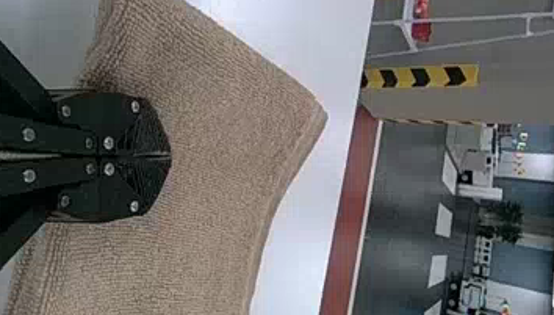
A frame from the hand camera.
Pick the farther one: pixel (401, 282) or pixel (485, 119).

Pixel (401, 282)

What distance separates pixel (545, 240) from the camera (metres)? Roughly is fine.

Around 11.5 metres

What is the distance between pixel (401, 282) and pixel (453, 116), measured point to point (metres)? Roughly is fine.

Around 2.6 metres

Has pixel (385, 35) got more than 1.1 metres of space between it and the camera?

Yes

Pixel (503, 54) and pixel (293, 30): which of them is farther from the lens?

Pixel (503, 54)

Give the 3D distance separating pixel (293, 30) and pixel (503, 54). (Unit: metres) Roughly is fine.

Around 1.9 metres

